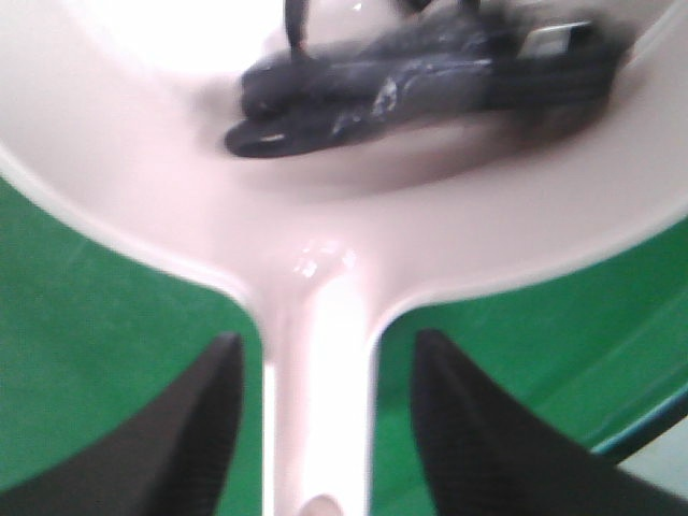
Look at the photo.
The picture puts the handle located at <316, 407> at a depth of 11.9 centimeters.
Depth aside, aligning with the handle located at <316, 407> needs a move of 0.3 centimeters left and 0.7 centimeters down.
